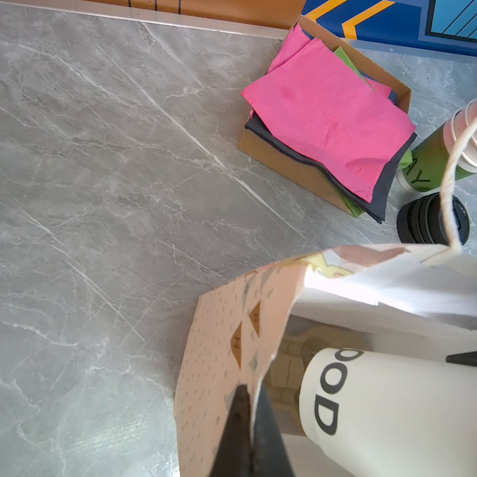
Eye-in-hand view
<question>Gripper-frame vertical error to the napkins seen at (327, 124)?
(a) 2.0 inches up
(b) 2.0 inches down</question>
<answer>(a)</answer>
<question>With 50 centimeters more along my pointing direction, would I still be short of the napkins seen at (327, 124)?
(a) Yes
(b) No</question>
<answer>(b)</answer>
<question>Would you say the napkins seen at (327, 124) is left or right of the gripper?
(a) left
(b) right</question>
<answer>(b)</answer>
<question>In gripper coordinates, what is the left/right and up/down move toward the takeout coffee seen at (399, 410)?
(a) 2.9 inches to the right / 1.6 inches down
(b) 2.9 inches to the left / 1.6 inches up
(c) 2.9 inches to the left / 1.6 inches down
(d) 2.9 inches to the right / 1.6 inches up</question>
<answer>(a)</answer>
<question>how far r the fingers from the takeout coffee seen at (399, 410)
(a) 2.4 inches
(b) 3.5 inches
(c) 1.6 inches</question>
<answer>(b)</answer>
